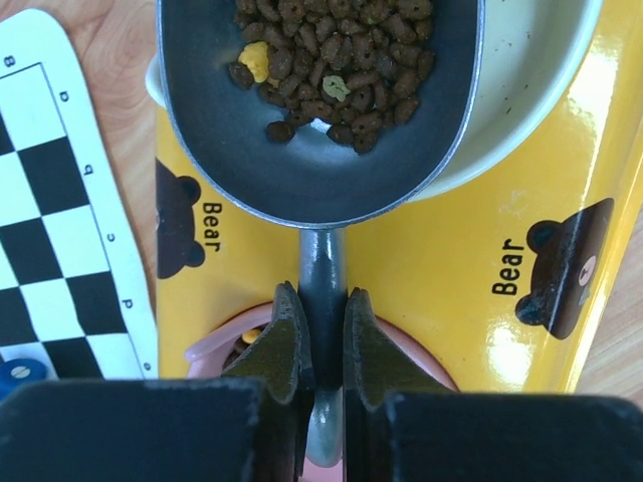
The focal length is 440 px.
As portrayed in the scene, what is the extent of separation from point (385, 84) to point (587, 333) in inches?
5.41

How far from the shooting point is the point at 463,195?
0.143 meters

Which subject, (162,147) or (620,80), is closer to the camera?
(620,80)

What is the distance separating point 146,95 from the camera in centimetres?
21.2

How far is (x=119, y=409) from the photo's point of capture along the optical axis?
1.29 inches

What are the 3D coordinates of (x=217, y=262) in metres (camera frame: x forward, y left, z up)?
(0.177, 0.042, -0.009)

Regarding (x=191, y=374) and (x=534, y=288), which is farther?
(x=191, y=374)

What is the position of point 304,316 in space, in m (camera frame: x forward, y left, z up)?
(0.116, 0.004, -0.020)

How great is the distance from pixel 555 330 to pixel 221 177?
0.122m

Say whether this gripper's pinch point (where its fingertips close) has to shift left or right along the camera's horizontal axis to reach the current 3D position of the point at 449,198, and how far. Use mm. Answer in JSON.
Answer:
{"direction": "right", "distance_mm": 40}

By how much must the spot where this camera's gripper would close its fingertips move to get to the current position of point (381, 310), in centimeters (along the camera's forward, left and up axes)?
(1.3, -1.9, -0.7)

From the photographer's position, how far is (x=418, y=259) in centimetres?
15.3

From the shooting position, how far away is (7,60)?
0.749 feet

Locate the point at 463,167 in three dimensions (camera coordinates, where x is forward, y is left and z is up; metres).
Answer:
(0.133, -0.044, 0.023)

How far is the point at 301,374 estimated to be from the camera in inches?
3.05

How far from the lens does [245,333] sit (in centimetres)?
17.1

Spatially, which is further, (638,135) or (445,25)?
(638,135)

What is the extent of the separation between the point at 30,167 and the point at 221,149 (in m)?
0.178

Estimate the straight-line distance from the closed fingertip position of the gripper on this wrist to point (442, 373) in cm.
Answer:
5.3

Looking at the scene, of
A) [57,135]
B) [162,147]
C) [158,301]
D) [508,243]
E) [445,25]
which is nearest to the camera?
[445,25]

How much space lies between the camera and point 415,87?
124 mm

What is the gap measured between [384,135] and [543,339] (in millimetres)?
90

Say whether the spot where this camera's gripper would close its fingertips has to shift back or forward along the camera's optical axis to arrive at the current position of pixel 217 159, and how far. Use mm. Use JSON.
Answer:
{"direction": "back", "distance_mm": 29}

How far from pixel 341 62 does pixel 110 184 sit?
15.7 centimetres

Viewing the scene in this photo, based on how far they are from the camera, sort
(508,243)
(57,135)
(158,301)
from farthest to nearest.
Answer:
1. (57,135)
2. (158,301)
3. (508,243)

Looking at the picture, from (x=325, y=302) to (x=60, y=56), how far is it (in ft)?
0.645

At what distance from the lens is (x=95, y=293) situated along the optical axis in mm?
251
